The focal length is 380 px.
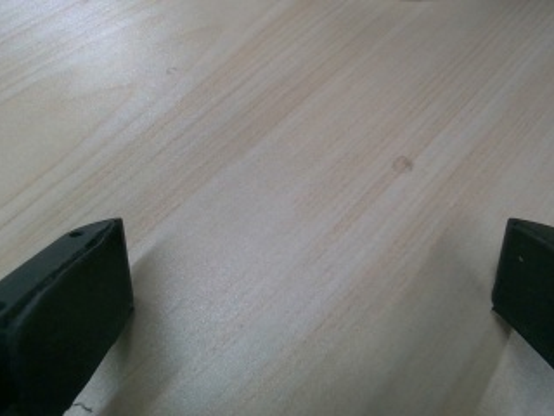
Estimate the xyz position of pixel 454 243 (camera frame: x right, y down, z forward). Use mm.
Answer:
(50, 10, 105)

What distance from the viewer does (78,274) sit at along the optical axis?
0.07m

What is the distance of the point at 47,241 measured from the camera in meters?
0.11

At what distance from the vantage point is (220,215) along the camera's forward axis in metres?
0.11

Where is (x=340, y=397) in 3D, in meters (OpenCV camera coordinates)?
(0.015, 0.044, 0.088)

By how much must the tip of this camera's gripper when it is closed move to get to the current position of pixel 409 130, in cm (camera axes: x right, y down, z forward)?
(3.5, -3.3, 1.0)

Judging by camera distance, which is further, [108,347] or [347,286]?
[347,286]

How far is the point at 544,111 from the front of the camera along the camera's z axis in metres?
0.13

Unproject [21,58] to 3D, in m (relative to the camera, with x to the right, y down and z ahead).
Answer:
(-0.096, -0.056, 0.139)

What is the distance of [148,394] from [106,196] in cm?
5.8

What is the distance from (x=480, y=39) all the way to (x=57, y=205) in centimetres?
16.1

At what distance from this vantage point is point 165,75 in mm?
135

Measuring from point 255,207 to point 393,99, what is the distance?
0.06 metres

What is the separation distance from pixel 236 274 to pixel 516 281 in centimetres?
6.6

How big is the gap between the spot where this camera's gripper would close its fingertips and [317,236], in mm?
7

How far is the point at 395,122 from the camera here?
126mm

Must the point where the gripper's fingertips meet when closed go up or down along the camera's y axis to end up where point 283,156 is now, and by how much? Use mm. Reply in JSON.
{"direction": "up", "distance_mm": 24}

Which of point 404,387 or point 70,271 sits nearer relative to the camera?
point 70,271

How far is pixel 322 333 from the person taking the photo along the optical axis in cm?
9.5

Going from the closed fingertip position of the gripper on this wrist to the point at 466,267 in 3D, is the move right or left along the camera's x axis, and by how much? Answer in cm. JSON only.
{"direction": "right", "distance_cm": 4.3}

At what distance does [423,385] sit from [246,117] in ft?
0.31

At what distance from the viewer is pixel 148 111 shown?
128mm

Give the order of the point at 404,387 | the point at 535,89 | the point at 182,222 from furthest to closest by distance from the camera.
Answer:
the point at 535,89
the point at 182,222
the point at 404,387

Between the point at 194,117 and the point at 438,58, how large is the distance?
0.302 ft

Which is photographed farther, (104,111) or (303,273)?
(104,111)

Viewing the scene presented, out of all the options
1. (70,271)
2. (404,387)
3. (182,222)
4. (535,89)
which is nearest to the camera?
(70,271)

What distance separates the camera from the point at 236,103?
13.0 cm
